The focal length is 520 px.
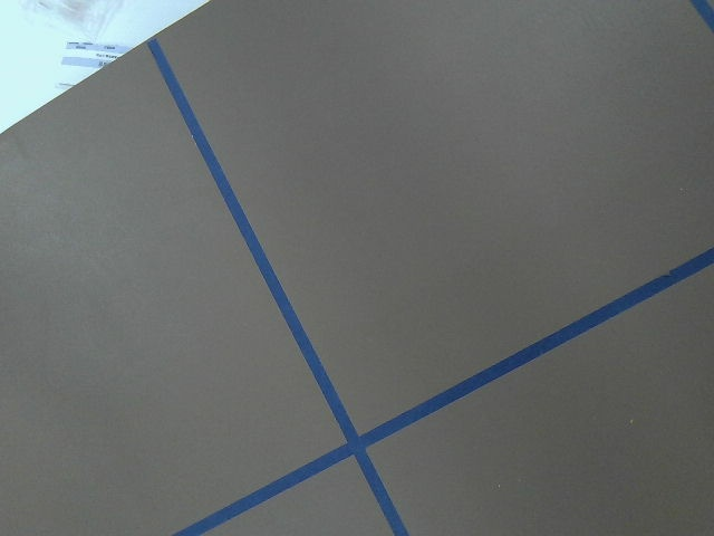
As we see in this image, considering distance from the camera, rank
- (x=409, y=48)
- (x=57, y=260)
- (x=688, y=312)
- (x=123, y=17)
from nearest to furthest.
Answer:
(x=688, y=312) < (x=409, y=48) < (x=57, y=260) < (x=123, y=17)

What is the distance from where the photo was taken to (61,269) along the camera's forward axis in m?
0.46

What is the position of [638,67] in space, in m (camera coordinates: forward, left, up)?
(0.403, -0.220, 0.158)

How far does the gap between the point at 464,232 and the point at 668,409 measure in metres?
0.20

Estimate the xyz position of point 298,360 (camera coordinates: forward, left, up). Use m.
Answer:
(0.421, 0.048, -0.073)

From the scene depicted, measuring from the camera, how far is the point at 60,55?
22.51 inches

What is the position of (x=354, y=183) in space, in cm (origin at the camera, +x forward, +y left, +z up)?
(42.7, 0.2, 7.1)

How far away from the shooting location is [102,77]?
1.532ft

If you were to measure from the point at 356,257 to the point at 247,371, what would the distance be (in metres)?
0.13

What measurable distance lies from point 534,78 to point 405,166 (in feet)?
0.41

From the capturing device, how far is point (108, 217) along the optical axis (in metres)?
0.46

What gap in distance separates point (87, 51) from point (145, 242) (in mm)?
272

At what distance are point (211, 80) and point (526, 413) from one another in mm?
379

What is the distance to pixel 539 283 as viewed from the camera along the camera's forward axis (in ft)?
1.31

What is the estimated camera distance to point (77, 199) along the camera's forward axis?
46.1 centimetres

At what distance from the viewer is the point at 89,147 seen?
0.46 m

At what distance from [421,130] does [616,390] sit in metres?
0.25

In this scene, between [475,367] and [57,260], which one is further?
[57,260]

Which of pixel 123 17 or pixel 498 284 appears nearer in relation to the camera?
pixel 498 284

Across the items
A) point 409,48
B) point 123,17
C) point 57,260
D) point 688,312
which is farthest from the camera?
point 123,17

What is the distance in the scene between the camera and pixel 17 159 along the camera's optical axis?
18.60 inches

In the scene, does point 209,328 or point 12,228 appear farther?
point 12,228

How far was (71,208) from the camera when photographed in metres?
0.46
